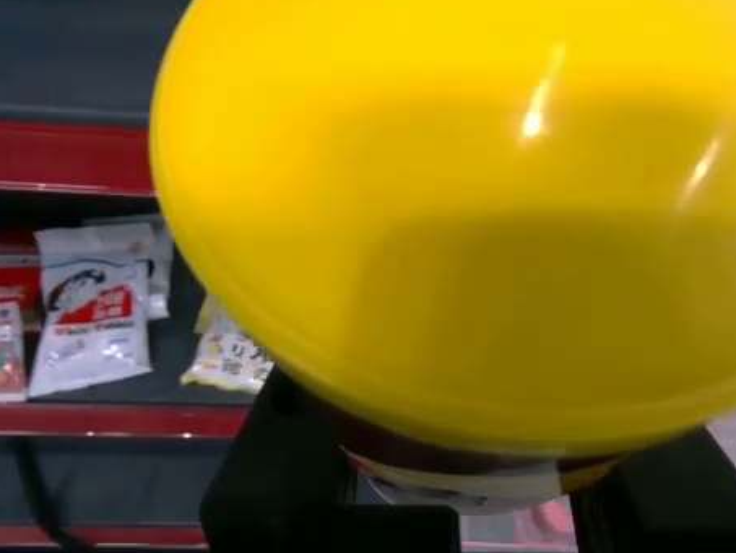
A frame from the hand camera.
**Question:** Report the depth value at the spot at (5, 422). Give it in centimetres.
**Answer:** 68.2 centimetres.

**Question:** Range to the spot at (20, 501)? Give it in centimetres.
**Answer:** 98.9 centimetres.

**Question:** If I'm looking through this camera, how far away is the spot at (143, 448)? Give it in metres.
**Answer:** 1.030 metres.

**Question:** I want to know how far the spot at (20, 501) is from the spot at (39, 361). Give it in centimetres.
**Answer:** 47.8 centimetres.

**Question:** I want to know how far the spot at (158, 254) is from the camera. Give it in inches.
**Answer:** 29.9 inches.

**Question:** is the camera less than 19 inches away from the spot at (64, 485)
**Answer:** Nope.

